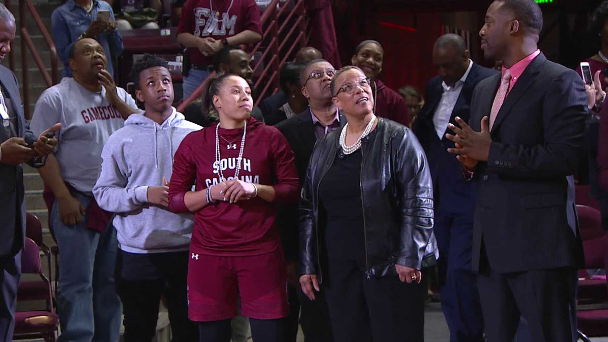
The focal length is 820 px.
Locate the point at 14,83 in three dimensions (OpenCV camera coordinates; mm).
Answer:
(-1563, -476, 4442)

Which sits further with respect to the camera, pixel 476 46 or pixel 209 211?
pixel 476 46

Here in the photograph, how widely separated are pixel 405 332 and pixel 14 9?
242 inches

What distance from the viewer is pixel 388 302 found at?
387 centimetres

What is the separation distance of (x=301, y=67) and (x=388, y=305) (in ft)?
6.81

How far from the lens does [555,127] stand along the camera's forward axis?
3479 mm

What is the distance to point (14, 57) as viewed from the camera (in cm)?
796

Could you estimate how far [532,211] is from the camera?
11.6 ft

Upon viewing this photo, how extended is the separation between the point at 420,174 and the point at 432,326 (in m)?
2.73

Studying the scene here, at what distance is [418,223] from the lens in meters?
3.85

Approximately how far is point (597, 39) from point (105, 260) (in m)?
3.45

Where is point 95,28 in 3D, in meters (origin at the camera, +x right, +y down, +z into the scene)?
(-1.49, -1.01, 5.86)

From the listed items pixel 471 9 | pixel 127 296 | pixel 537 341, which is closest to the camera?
pixel 537 341

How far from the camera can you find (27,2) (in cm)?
669

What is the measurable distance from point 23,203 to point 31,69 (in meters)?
4.04

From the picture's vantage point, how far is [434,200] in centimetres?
546

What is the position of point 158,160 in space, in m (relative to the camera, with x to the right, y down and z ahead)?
(-0.81, -0.06, 4.55)

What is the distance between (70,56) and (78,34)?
93 cm

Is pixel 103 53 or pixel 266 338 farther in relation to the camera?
pixel 103 53

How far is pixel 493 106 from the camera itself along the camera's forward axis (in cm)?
375

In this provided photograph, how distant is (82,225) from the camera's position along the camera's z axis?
4902 mm

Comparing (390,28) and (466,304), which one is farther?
(390,28)

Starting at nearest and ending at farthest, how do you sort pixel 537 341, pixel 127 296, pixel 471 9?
pixel 537 341, pixel 127 296, pixel 471 9
